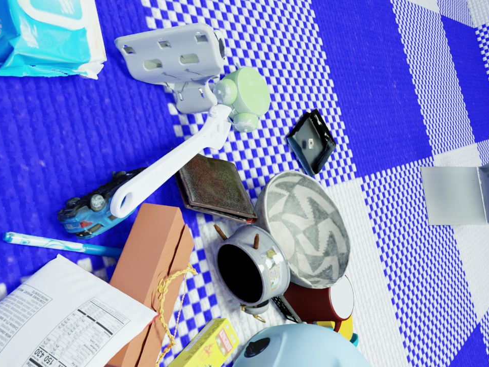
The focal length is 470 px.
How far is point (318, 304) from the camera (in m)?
0.691
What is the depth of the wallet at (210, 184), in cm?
62.3
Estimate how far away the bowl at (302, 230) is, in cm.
69.5
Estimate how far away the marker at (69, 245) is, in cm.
48.9
